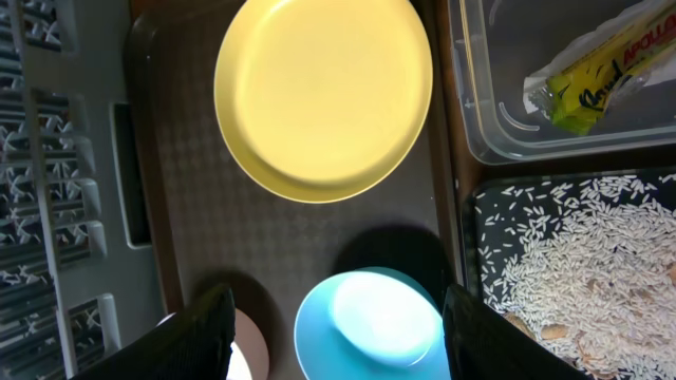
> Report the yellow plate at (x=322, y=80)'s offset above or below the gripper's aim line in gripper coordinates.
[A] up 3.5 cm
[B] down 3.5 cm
A
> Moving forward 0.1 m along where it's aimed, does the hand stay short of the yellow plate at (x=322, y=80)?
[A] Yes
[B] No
A
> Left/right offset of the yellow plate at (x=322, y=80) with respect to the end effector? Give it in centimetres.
Left 1.2 cm.
